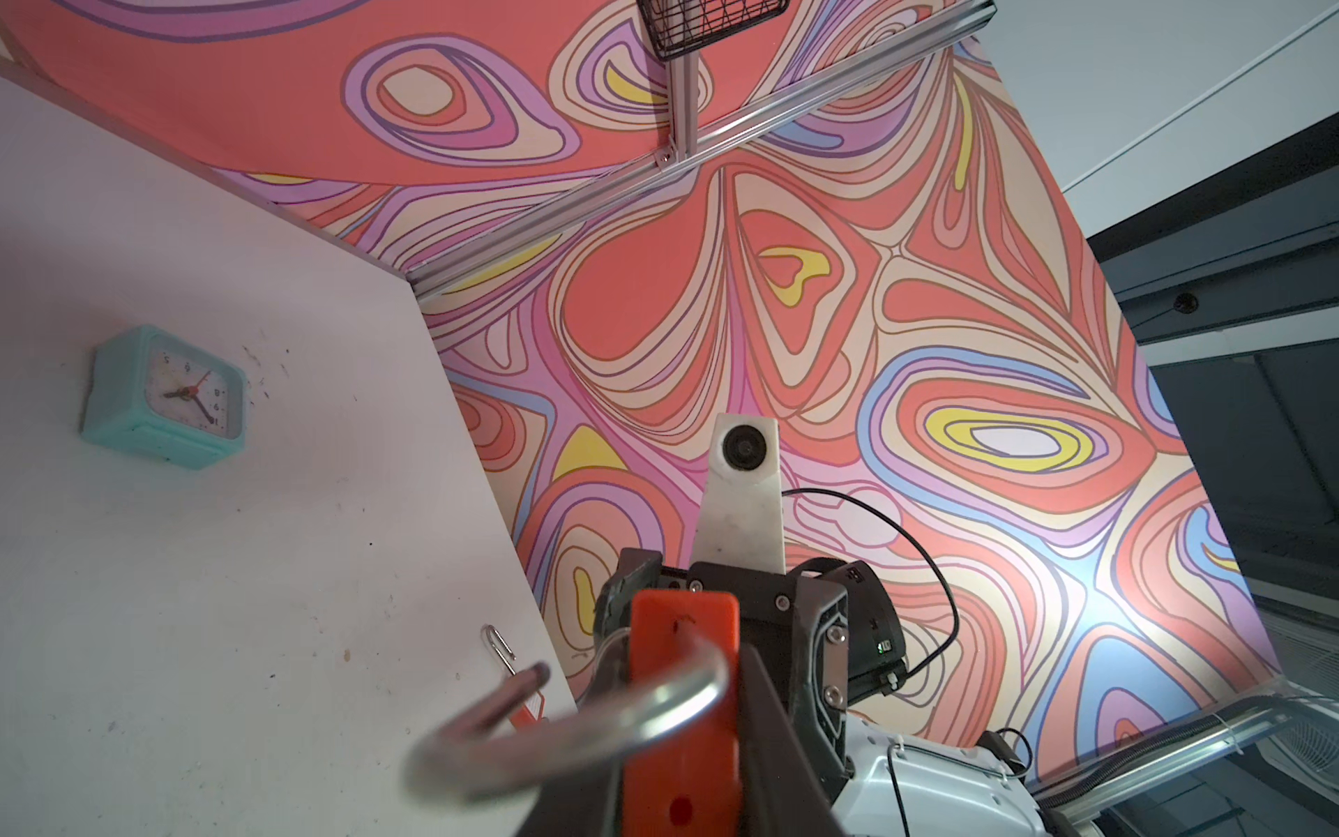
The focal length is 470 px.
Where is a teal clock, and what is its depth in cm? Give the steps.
Location: (169, 393)
Opposite edges: (155, 456), (184, 342)
Size in the image = √((184 - 155)² + (456 - 342)²) = 118 px
True size ≈ 6.5 cm
Depth = focal length × true size / size in the image = 470 × 6.5 / 118 = 25.9 cm
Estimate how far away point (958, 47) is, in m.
0.73
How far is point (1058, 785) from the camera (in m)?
0.66
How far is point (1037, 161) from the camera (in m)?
0.71
